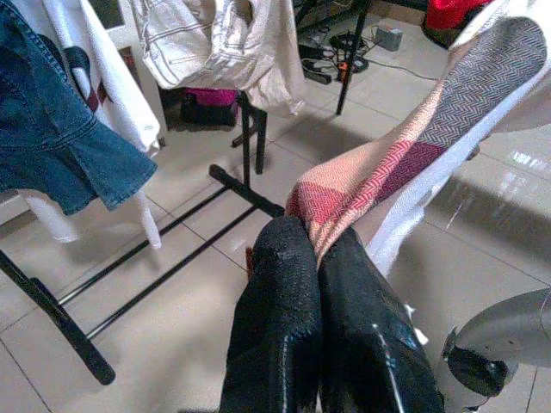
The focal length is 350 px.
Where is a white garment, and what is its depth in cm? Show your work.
Position in the image: (201, 43)
Endpoints: (144, 57), (299, 57)
Size in the image = 299 - 144 = 155 px
Physical size ~ 34.9 cm
Depth = focal length * physical size / size in the image = 350 * 34.9 / 155 = 78.8 cm
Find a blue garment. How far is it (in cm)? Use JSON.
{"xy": [62, 154], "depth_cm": 53.4}
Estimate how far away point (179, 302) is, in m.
0.94
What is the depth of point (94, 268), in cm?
99.8
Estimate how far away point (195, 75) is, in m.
0.73
